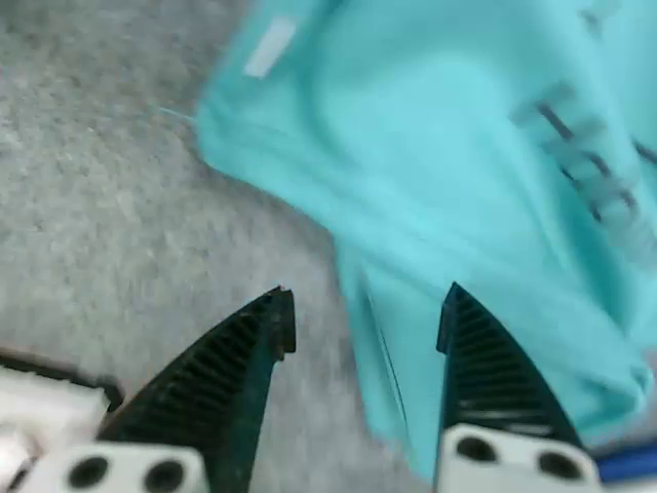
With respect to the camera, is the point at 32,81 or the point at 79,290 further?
the point at 79,290

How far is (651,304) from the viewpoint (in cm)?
17.6

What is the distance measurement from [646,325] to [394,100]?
0.131 meters

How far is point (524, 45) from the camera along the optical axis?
0.470 feet

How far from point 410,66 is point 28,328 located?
18.9 centimetres

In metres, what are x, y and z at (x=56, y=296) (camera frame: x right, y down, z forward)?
(-0.110, 0.023, 0.194)

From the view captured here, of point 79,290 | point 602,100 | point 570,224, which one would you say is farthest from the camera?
point 79,290

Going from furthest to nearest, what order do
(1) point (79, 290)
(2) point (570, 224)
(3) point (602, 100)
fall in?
1. (1) point (79, 290)
2. (2) point (570, 224)
3. (3) point (602, 100)

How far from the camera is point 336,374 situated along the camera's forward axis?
0.691 ft

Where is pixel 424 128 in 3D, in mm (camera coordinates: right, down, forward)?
(34, -38, 158)

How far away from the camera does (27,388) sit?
0.205 meters

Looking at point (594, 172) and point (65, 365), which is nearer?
point (594, 172)

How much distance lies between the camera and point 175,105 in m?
0.158

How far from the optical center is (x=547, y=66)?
5.73 inches

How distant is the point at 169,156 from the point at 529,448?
0.464 ft

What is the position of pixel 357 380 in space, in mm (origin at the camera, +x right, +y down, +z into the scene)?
(16, 64, 212)

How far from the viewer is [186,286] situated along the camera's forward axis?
0.191m

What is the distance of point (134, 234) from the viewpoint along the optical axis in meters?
0.181

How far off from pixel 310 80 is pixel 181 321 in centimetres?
11.4

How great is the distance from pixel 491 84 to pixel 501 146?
0.069 ft

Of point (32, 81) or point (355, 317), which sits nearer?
point (32, 81)

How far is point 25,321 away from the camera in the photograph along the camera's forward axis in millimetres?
201

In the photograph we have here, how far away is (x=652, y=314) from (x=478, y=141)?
0.321ft
